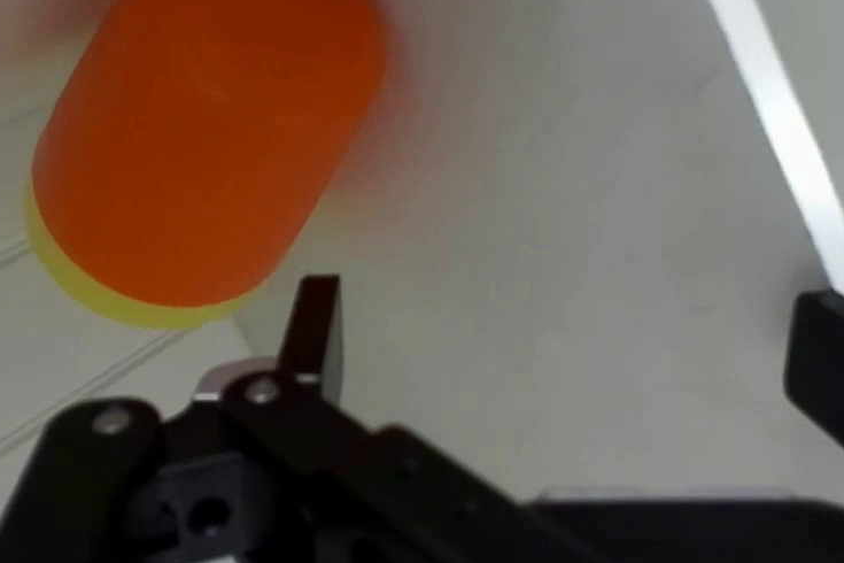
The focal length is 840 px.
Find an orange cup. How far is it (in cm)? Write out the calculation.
Location: (213, 105)
Edge pixels: (83, 56), (324, 188)
Span in the image = √((324 − 83)² + (188 − 56)²) = 275 px
True span ≈ 6.1 cm
Depth = focal length × true span / span in the image = 840 × 6.1 / 275 = 18.6 cm
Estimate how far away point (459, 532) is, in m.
0.08
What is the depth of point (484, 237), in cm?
22.1
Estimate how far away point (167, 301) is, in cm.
19.9
